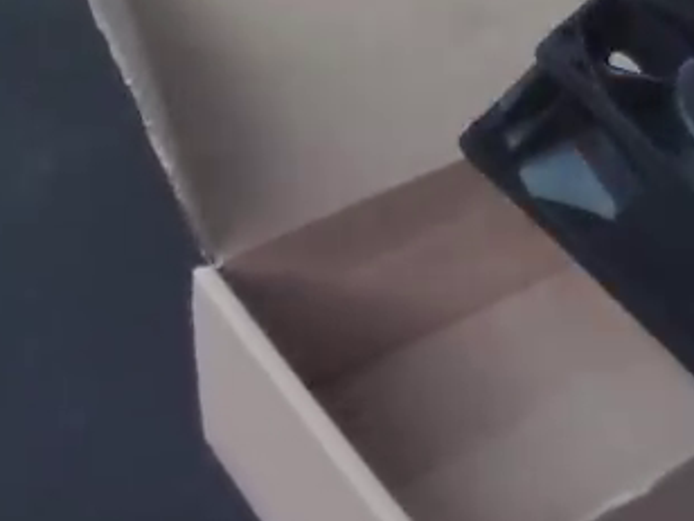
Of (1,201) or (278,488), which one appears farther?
(1,201)

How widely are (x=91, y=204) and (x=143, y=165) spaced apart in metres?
0.030

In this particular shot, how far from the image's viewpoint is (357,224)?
390 mm

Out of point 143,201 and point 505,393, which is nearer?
point 505,393

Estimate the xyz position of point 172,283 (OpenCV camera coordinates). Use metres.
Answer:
(-0.067, 0.008, 0.474)

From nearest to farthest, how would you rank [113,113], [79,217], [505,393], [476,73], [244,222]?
1. [244,222]
2. [476,73]
3. [505,393]
4. [79,217]
5. [113,113]

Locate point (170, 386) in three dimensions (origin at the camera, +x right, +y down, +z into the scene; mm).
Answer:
(-63, 45, 441)

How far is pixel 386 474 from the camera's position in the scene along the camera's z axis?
422mm

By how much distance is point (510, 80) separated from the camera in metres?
0.405

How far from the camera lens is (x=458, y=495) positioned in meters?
0.418

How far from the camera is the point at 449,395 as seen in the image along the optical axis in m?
0.446

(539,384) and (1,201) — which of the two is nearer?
(539,384)

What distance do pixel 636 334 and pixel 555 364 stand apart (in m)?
0.038

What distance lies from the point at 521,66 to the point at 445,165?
4.5 centimetres

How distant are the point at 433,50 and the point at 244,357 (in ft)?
0.388

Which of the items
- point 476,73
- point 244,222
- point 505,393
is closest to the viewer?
point 244,222

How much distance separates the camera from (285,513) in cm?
38.0

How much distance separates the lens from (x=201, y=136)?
14.15 inches

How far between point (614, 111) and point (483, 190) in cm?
15.1

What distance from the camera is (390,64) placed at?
1.268ft

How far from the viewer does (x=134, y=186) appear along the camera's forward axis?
50.8 cm

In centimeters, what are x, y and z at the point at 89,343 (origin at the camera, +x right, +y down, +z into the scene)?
(-9.5, 3.0, 45.2)

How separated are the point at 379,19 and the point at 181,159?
0.080 m
